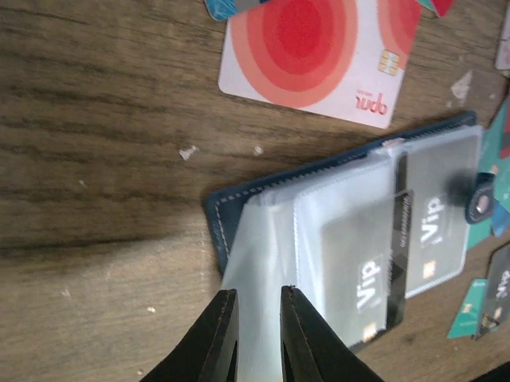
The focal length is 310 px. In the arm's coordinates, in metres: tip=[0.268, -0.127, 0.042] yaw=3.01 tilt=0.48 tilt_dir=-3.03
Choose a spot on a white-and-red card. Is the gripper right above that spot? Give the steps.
White-and-red card: pixel (327, 57)
Where the gripper would land: (225, 262)
Offset right in the picture ≈ 0.047 m
Offset up in the picture ≈ 0.075 m
Picture right, in the arm's axes = (cos(yaw), sin(yaw)) = (cos(3.01), sin(3.01)) = (-0.991, 0.131)
Picture up, in the arm's axes = (-sin(yaw), cos(yaw)) = (-0.131, -0.991)
Move = offset right × picture right + offset up × picture up = 0.047 × (-0.991, 0.131) + 0.075 × (-0.131, -0.991) = (-0.056, -0.068) m
Goal = tip + move = (0.268, -0.127) + (-0.056, -0.068) = (0.212, -0.195) m
Length of the move = √((-0.056)² + (-0.068)²) = 0.088 m
Lined up (within 0.02 m)? 0.088 ≥ 0.02, so no
